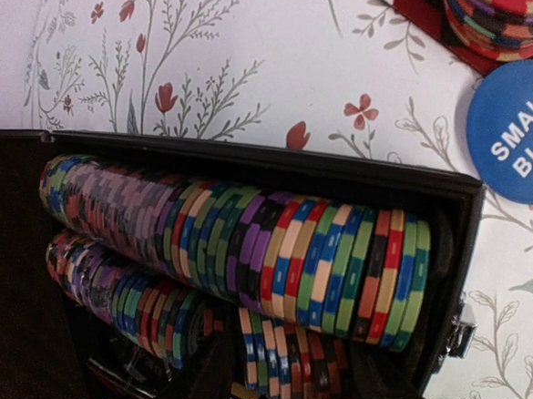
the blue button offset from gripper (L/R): right by 7.7 centimeters
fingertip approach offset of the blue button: 2.0 centimeters
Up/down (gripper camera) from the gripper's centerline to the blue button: up
